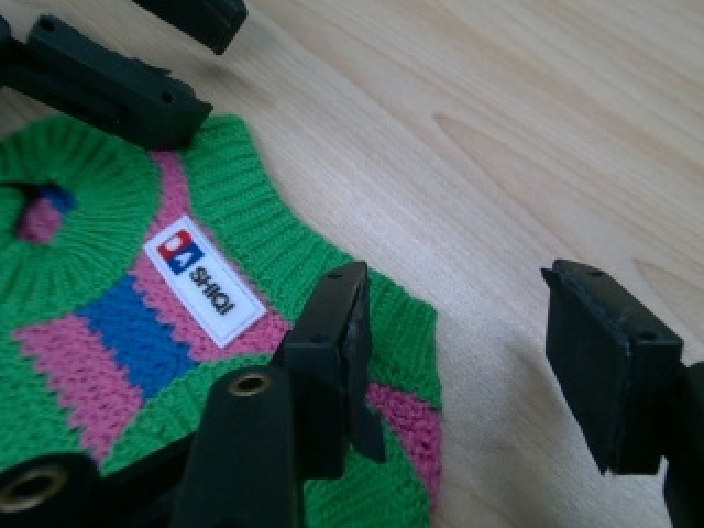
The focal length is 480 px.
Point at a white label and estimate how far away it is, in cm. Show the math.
Pixel: (216, 298)
Edges: (181, 298), (226, 262)
Size in the image = √((226 − 181)² + (298 − 262)²) = 58 px
Physical size ≈ 1.3 cm
Depth = focal length × physical size / size in the image = 480 × 1.3 / 58 = 10.8 cm
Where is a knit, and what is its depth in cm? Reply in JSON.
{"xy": [91, 364], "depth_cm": 9.6}
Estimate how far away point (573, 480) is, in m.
0.105
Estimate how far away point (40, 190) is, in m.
0.127
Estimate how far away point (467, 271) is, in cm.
13.1
